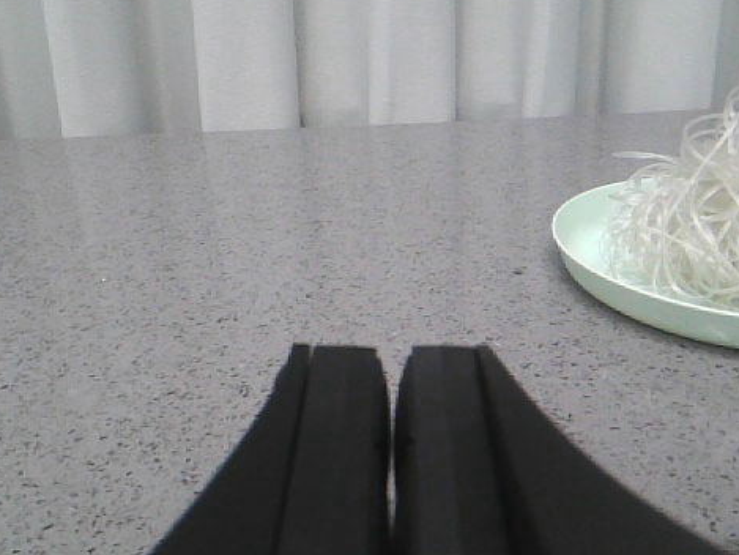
From the camera's point of view, is the point at (574, 26) or the point at (252, 541) farther away? The point at (574, 26).
Compute the depth of the point at (350, 325) in camera coordinates. Answer in centimeters. No need to be exact. 35 centimetres.
Give the 3D distance separating the point at (120, 265) and the point at (475, 349). Answer in centimeters. No need to be exact. 35 centimetres.
